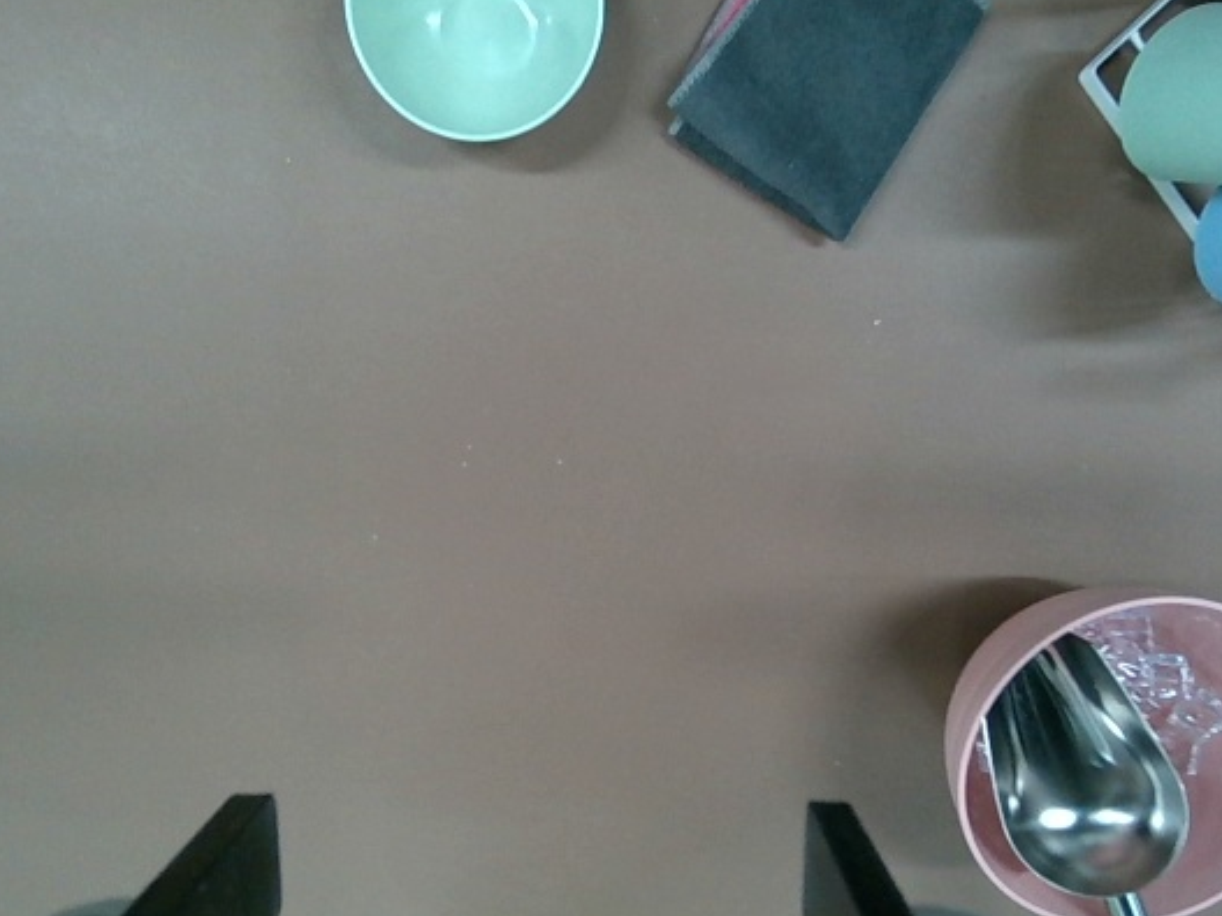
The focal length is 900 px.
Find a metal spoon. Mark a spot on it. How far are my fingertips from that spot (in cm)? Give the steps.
Where the fingertips would meet: pixel (549, 822), depth ≈ 16.4 cm
Metal spoon: pixel (1090, 791), depth ≈ 49.7 cm
Ahead = object depth - fingertip depth = 49.7 - 16.4 = 33.3 cm
Right of the fingertips ≈ 28.0 cm
Down from the fingertips ≈ 10.6 cm
Straight-line distance = √(ahead² + right² + down²) = √(33.3² + 28.0² + 10.6²) = 44.8 cm
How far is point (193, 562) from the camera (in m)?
0.53
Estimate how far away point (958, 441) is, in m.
0.53
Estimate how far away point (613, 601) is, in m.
0.54
